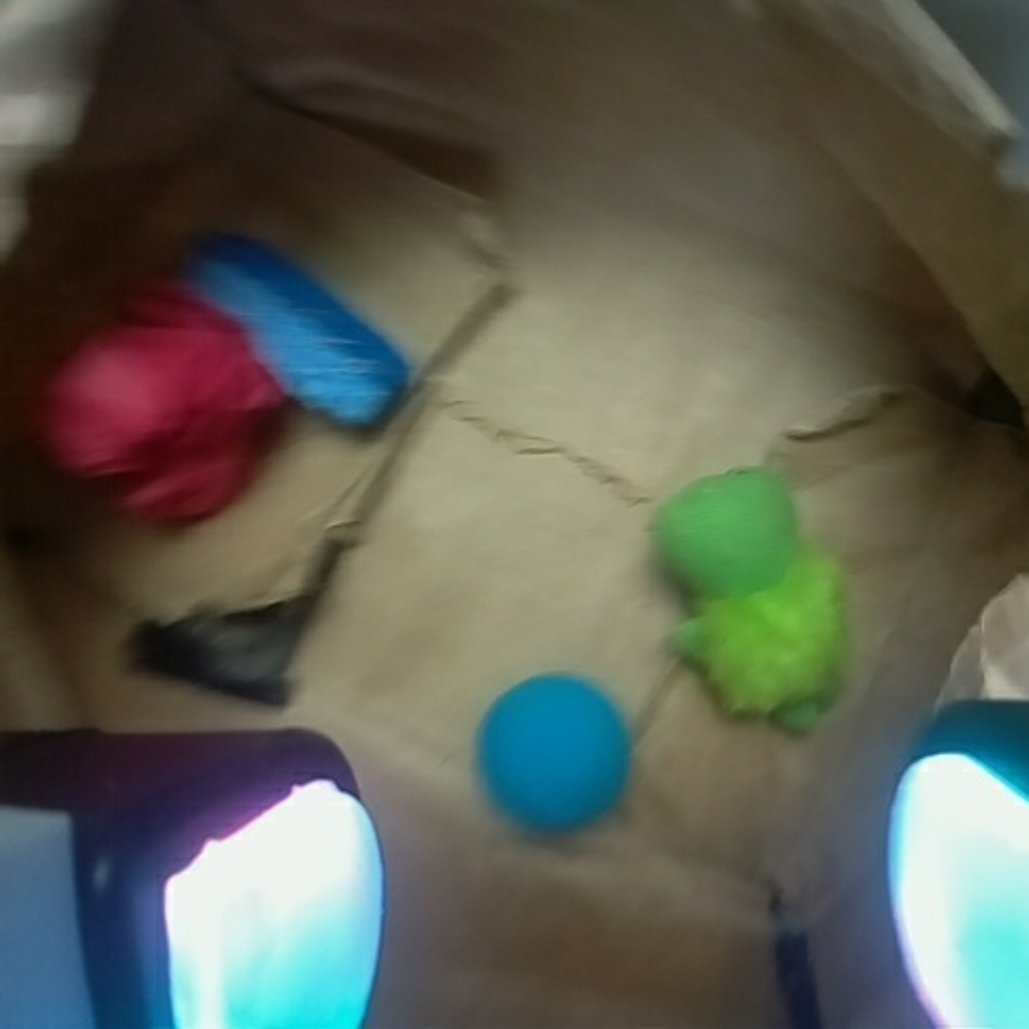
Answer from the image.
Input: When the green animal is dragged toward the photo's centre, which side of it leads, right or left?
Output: Left
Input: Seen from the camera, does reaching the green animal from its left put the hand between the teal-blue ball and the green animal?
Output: Yes
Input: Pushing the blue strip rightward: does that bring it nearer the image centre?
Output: Yes
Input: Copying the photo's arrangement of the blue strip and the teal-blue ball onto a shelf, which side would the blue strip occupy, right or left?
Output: Left
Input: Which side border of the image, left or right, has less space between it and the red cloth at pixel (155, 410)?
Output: Left
